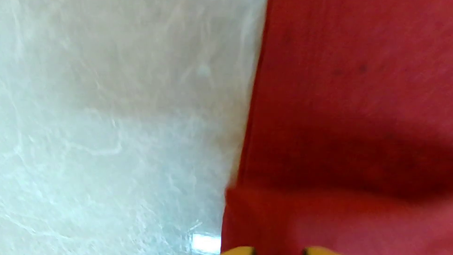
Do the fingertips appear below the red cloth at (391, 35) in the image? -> Yes.
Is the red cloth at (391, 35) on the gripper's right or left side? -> Right.
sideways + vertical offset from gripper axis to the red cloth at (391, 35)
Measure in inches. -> Right: 2.6 inches, then up: 1.8 inches.
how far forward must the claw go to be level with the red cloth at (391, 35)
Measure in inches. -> Approx. 2.8 inches.
